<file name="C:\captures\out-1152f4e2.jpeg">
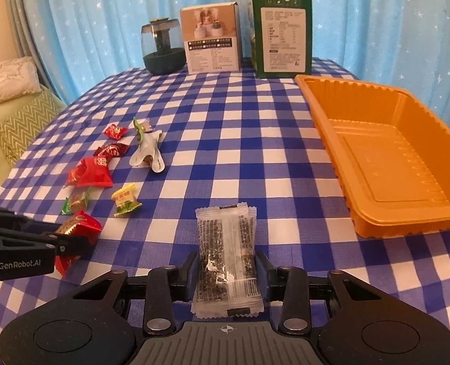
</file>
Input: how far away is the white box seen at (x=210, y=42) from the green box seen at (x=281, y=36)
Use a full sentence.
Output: The distance from the green box seen at (x=281, y=36) to the white box seen at (x=210, y=42) is 18 centimeters.
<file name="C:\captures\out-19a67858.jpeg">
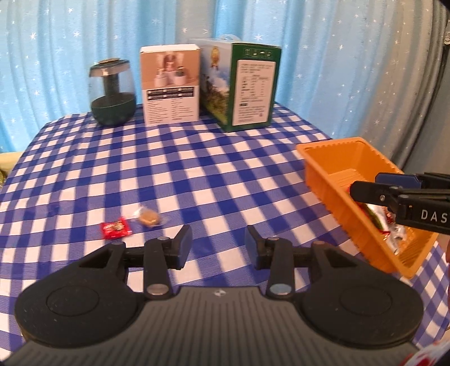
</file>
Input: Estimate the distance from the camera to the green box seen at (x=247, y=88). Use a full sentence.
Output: The range from the camera to the green box seen at (x=247, y=88) is 42 centimeters.
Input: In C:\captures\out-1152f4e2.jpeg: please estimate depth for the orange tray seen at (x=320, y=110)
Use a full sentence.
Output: The z-distance from the camera to the orange tray seen at (x=320, y=110) is 23 centimeters.
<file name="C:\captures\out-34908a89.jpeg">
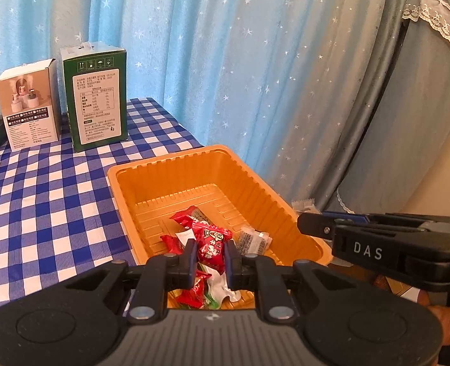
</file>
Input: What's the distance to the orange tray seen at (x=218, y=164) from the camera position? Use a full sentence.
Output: The orange tray seen at (x=218, y=164) is at a depth of 42 centimeters.
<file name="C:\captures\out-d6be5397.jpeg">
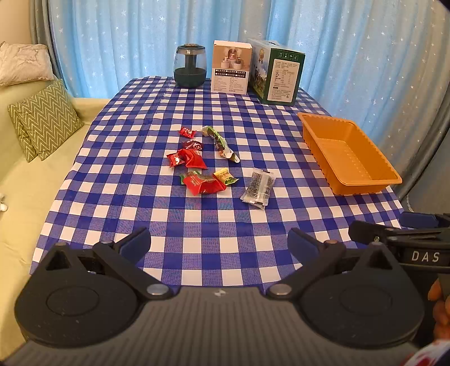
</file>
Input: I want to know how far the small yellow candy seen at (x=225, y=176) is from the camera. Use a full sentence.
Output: The distance between the lens and the small yellow candy seen at (x=225, y=176) is 40 centimeters.
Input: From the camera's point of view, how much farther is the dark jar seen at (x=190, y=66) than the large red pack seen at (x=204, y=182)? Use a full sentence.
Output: The extra depth of the dark jar seen at (x=190, y=66) over the large red pack seen at (x=204, y=182) is 35 centimeters.
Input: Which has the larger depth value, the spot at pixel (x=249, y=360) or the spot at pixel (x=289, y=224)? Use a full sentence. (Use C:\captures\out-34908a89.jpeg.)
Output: For the spot at pixel (x=249, y=360) versus the spot at pixel (x=289, y=224), the deeper object is the spot at pixel (x=289, y=224).
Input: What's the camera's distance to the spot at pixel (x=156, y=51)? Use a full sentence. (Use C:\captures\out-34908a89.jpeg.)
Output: Seen from the camera, the spot at pixel (x=156, y=51) lies at a depth of 64 centimeters.
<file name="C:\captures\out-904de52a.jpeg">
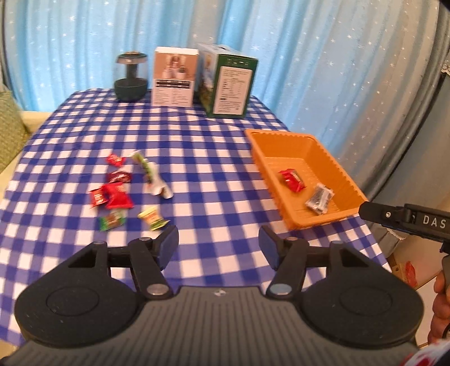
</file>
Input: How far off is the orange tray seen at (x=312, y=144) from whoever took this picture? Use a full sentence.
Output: From the viewpoint of this photo, the orange tray seen at (x=312, y=144) is 53 centimeters away.
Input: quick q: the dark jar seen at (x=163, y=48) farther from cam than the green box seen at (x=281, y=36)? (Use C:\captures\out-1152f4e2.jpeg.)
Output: yes
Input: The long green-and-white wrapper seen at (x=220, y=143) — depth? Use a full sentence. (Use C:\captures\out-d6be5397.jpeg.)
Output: The depth of the long green-and-white wrapper seen at (x=220, y=143) is 46 centimeters.
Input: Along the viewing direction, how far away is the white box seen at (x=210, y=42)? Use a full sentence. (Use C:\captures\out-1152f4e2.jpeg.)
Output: The camera is separated from the white box seen at (x=210, y=42) by 50 centimeters.
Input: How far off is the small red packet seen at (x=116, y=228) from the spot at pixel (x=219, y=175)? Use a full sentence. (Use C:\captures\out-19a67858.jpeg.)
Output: In the real scene, the spot at pixel (x=219, y=175) and the small red packet seen at (x=116, y=228) are separated by 19 centimeters, point to point.
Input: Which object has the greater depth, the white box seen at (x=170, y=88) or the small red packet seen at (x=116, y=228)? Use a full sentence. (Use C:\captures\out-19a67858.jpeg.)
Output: Of the white box seen at (x=170, y=88) and the small red packet seen at (x=116, y=228), the one sitting further away is the white box.
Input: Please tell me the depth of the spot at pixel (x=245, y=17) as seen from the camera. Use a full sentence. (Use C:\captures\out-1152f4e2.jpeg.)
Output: The z-distance from the camera to the spot at pixel (x=245, y=17) is 50 centimeters.
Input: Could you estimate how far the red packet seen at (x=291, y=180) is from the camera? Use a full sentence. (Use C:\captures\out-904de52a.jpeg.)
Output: The red packet seen at (x=291, y=180) sits 43 centimeters from the camera.
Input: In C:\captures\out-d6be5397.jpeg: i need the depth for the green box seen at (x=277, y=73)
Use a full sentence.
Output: The camera sees the green box seen at (x=277, y=73) at a depth of 60 centimeters.
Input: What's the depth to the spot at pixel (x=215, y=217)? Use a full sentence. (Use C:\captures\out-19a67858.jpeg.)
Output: Relative to the camera, the spot at pixel (x=215, y=217) sits at a depth of 29 centimeters.
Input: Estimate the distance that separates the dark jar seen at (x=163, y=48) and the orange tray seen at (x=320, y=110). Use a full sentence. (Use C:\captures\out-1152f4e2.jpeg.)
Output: Measured in 3D, the distance from the dark jar seen at (x=163, y=48) to the orange tray seen at (x=320, y=110) is 53 centimeters.
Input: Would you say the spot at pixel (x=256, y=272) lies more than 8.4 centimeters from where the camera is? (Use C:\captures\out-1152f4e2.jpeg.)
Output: yes
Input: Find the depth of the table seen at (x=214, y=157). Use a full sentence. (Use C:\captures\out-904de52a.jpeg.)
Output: The depth at the table seen at (x=214, y=157) is 49 centimeters.
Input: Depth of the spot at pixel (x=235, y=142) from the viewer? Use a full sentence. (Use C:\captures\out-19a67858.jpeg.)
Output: The spot at pixel (x=235, y=142) appears at a camera distance of 43 centimeters.
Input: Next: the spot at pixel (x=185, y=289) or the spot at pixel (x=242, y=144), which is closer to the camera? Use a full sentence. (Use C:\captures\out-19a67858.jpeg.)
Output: Looking at the spot at pixel (x=185, y=289) and the spot at pixel (x=242, y=144), what sits nearer the lens is the spot at pixel (x=185, y=289).
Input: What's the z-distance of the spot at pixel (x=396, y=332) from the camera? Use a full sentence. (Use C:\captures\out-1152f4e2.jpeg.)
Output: Looking through the camera, the spot at pixel (x=396, y=332) is about 4 centimeters away.
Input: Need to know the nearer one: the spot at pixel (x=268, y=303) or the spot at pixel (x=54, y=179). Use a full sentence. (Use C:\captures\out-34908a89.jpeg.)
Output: Comparing how far the spot at pixel (x=268, y=303) and the spot at pixel (x=54, y=179) are from the camera, the nearer is the spot at pixel (x=268, y=303).
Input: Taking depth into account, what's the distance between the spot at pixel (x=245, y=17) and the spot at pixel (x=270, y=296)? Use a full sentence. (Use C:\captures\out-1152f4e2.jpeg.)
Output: The Euclidean distance from the spot at pixel (x=245, y=17) to the spot at pixel (x=270, y=296) measures 64 centimeters.
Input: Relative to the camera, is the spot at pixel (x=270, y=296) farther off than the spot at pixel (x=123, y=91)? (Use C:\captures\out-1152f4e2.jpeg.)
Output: no
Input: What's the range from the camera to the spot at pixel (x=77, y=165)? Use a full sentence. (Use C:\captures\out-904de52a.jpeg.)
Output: The spot at pixel (x=77, y=165) is at a depth of 38 centimeters.
